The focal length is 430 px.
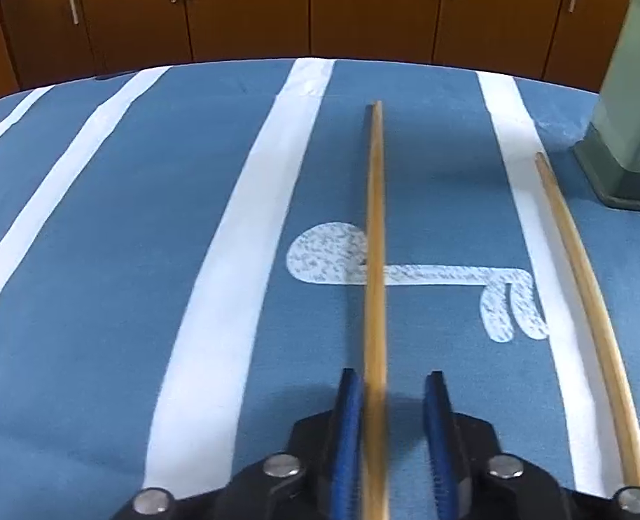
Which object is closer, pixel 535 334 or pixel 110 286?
pixel 535 334

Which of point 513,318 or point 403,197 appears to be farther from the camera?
point 403,197

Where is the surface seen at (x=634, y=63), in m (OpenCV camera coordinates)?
(0.146, -0.099, 0.150)

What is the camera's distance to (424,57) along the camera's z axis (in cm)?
122.0

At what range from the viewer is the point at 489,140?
0.22m

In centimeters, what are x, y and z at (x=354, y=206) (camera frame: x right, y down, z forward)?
(1.5, -2.3, 18.8)

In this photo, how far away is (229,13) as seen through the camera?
113.9cm

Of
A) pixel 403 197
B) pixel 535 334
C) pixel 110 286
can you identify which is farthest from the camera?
pixel 403 197

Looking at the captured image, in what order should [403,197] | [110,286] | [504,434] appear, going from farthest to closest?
[403,197], [110,286], [504,434]

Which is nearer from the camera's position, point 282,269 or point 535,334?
point 535,334

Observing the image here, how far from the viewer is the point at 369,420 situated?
0.402 ft

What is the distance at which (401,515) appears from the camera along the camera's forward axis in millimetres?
103

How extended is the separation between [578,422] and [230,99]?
25.8cm

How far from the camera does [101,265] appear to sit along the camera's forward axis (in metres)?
0.17

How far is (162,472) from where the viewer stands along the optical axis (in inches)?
4.50

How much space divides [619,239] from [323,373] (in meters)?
0.15

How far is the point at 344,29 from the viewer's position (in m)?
1.17

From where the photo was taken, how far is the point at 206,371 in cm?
13.8

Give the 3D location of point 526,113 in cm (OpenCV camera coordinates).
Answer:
(13.1, -9.8, 24.6)

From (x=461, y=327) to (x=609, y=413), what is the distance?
0.06 m

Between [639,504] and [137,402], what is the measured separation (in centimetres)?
14.2

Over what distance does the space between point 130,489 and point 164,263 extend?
0.09 meters

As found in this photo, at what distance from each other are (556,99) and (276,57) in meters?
1.16
